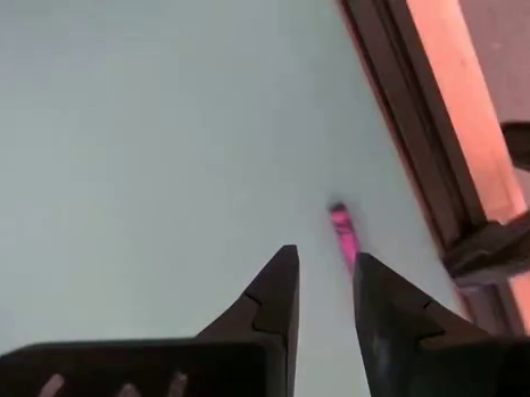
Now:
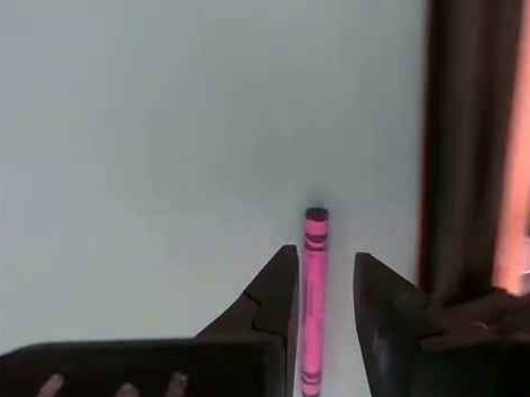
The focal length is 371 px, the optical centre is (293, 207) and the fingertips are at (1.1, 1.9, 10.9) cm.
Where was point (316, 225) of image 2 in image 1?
[339, 216]
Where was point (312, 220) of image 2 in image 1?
[335, 212]
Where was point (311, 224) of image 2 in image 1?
[335, 216]
